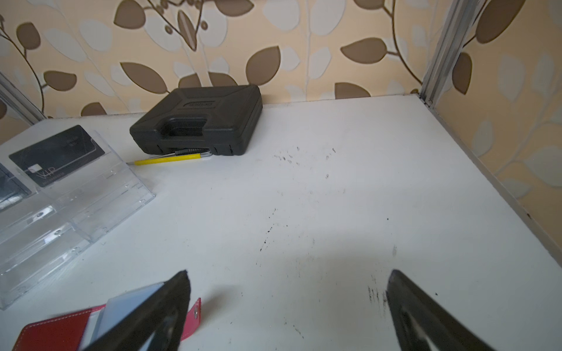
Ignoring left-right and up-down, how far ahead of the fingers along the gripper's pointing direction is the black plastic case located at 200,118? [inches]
13.2
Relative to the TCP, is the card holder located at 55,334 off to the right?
no
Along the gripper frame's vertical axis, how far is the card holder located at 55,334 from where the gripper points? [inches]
down: 6.2
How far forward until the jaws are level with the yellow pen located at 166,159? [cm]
31.2
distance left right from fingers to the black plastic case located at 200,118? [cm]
left: 17.3
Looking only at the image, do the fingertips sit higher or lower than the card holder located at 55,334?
higher
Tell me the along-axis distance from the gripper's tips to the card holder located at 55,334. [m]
0.056
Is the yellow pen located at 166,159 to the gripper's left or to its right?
left
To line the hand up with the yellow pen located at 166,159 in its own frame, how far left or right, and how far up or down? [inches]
left: 9.8, then down: 2.9
